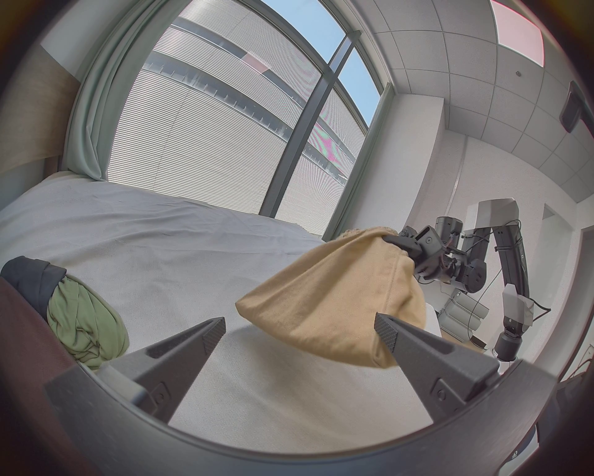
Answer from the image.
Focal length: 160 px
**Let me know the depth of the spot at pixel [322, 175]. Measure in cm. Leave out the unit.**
175.1

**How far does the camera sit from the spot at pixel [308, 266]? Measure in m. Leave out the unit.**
0.214

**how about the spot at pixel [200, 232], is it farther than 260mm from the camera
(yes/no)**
yes

